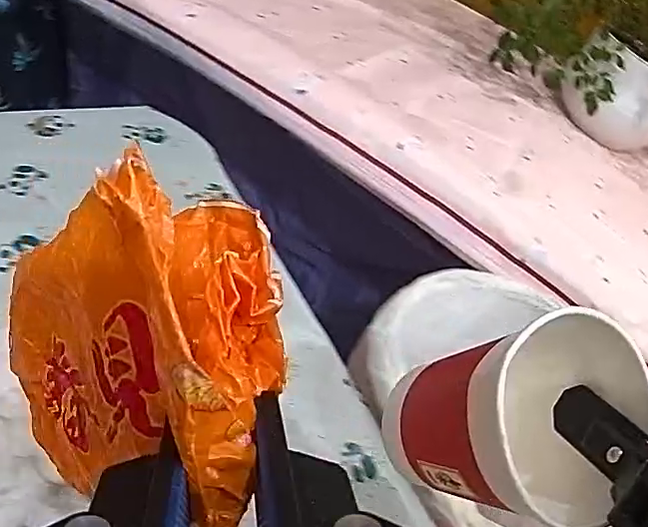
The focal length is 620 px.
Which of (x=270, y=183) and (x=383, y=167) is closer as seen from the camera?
(x=383, y=167)

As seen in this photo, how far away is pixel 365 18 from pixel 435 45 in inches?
4.07

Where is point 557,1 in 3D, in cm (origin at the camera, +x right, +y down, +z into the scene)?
(28.3, -29.8, 63.6)

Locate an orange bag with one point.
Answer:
(146, 339)

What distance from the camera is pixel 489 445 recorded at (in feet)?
0.573

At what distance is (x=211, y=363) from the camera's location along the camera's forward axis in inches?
4.09

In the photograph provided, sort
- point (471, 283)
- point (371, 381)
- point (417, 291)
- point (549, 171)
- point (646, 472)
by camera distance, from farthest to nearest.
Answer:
point (549, 171)
point (471, 283)
point (417, 291)
point (371, 381)
point (646, 472)

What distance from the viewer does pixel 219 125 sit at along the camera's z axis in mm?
749

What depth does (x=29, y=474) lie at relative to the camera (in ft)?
0.779

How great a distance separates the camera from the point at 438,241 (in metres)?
0.511

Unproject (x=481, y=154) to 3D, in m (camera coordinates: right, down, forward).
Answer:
(0.160, -0.108, 0.598)

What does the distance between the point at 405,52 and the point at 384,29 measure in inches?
2.58

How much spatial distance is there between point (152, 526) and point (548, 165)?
651 millimetres

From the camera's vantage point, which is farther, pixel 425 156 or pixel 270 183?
pixel 270 183

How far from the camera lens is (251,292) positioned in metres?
0.117

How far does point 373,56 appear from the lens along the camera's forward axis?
684 millimetres

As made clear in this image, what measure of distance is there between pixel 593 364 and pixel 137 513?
0.172 metres

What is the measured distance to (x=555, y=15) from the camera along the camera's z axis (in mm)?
677
